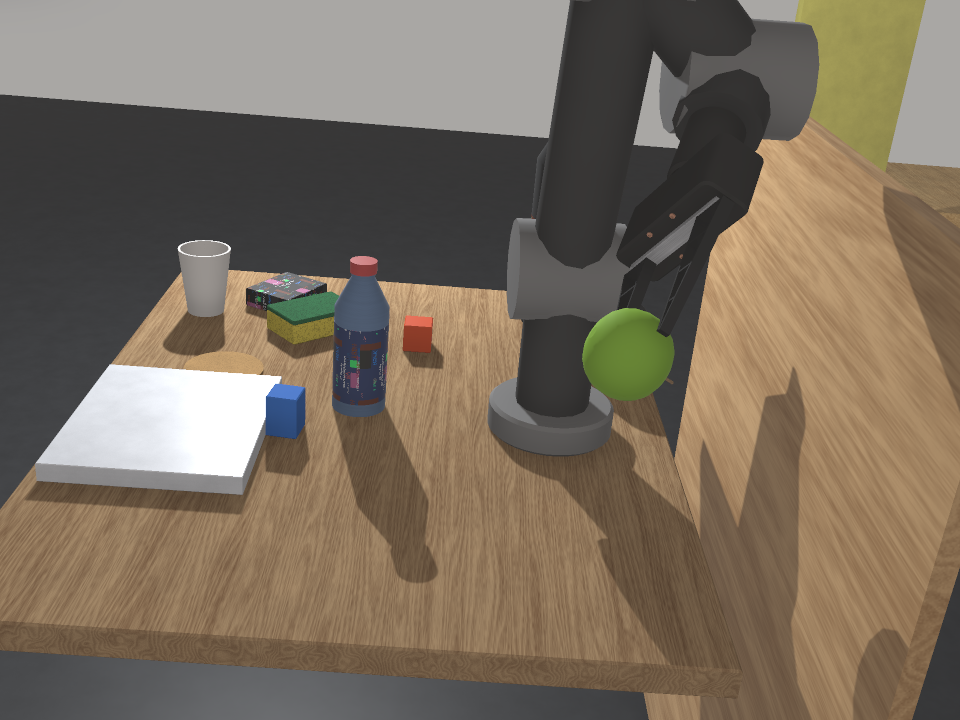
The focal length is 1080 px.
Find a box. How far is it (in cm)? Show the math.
Position in the image: (162, 431)
Edges: (66, 422), (264, 435)
Span in pixels = √((264 - 66)² + (435 - 422)²) = 198 px
Actual span ≈ 20.6 cm
Depth = focal length · actual span / span in pixels = 1080 · 20.6 / 198 = 112.4 cm
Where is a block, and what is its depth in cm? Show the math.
Position in the image: (285, 411)
Edges: (283, 437), (286, 385)
Span in pixels = √((286 - 283)² + (437 - 385)²) = 52 px
Actual span ≈ 5.6 cm
Depth = focal length · actual span / span in pixels = 1080 · 5.6 / 52 = 116.3 cm
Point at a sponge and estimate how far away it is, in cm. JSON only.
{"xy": [303, 317], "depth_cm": 139.7}
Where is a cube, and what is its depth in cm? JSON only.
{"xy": [417, 334], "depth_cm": 139.6}
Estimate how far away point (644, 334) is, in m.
0.809
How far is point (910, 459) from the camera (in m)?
0.880
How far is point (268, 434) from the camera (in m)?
1.173
